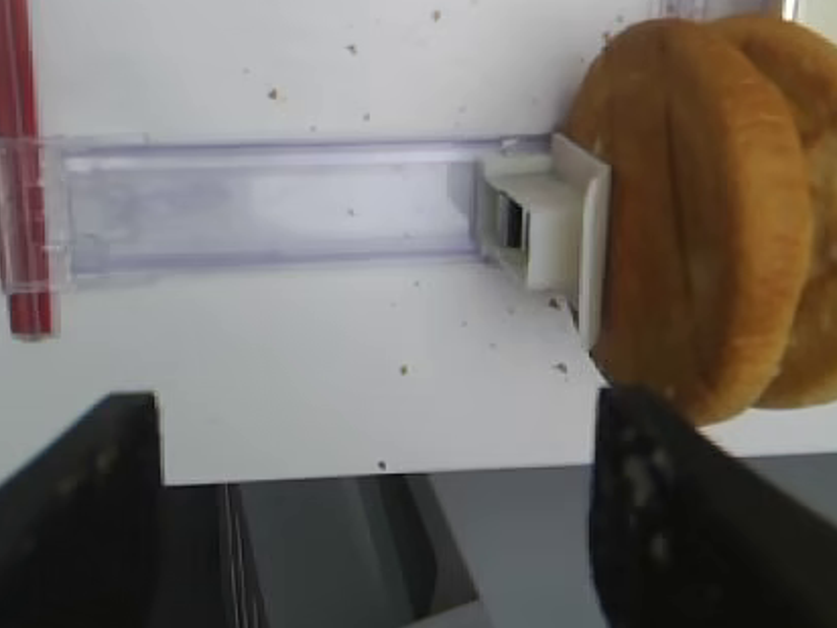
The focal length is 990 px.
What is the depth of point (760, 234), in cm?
17.9
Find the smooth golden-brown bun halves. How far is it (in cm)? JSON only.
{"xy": [756, 240], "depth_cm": 17.9}
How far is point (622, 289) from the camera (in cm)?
22.1
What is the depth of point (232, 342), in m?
0.269
